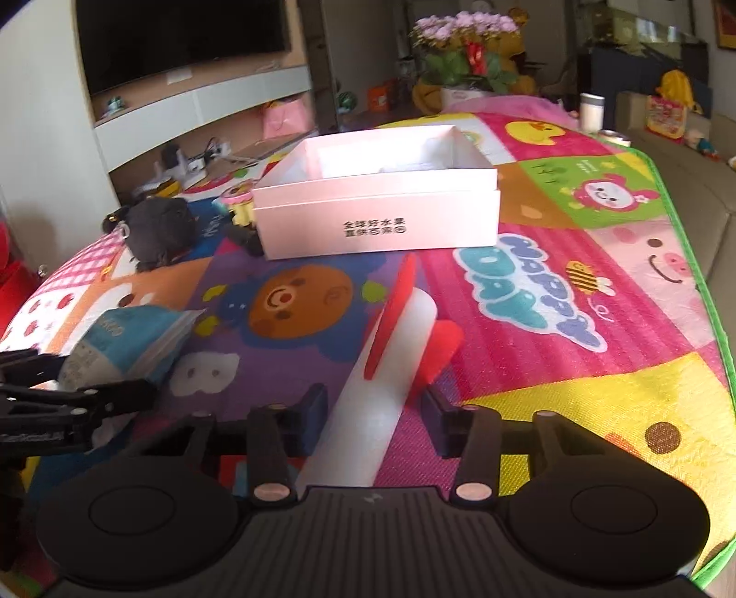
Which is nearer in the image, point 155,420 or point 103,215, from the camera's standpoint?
point 155,420

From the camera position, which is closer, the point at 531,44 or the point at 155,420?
the point at 155,420

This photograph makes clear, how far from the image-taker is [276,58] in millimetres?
1799

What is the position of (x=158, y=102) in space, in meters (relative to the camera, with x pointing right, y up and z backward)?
(-0.897, 0.868, -1.033)

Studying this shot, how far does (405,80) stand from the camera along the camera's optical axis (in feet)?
14.73

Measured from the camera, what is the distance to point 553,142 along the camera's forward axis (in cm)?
46.8

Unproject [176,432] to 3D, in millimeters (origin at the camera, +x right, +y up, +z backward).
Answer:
(-50, -31, -74)

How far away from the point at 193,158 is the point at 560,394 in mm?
2033

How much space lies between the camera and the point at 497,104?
2.252ft

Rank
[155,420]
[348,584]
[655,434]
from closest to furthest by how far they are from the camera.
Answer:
[348,584], [655,434], [155,420]

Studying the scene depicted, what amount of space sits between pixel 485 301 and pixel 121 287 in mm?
361

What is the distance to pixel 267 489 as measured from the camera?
5.7cm

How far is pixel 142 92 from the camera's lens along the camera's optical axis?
1.05 m

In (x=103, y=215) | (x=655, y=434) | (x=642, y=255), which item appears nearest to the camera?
(x=655, y=434)

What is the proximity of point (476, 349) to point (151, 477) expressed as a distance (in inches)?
6.80

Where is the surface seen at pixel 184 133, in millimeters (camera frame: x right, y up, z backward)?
(-851, 800, -1231)

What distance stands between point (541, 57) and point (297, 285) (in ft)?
16.43

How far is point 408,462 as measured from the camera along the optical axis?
145 millimetres

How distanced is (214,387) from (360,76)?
420.8 cm

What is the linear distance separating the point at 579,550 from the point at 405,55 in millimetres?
6179

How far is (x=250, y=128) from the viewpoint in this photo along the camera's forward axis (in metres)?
1.96

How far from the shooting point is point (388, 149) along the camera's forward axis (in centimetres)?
39.3

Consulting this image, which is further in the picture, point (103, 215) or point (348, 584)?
point (103, 215)
